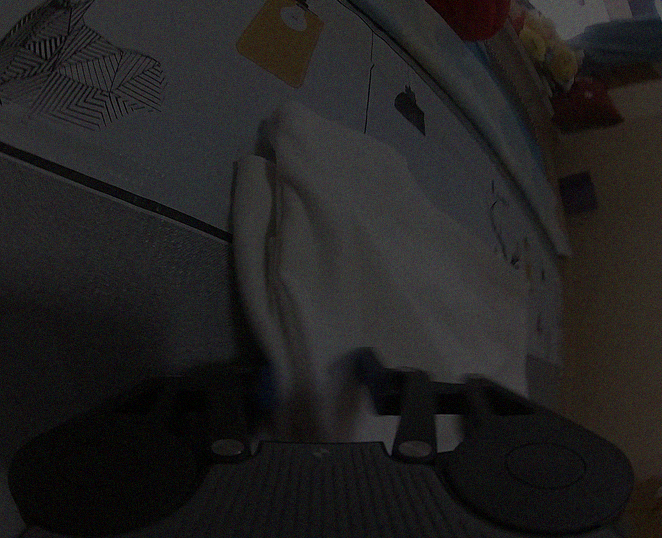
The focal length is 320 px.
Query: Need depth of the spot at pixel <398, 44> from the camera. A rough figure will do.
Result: ~13 inches.
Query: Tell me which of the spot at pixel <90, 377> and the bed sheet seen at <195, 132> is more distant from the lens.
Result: The bed sheet seen at <195, 132>.
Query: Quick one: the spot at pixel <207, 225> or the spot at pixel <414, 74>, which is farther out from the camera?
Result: The spot at pixel <414, 74>.
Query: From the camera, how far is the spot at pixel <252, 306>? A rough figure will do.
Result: ~5 inches.
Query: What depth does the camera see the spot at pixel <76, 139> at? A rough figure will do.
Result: ~4 inches.
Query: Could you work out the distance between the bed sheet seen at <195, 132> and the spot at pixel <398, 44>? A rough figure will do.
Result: ~13 inches.
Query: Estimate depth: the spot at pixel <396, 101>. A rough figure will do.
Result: ~12 inches.
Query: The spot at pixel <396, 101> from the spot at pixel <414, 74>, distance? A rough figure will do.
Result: ~4 inches.
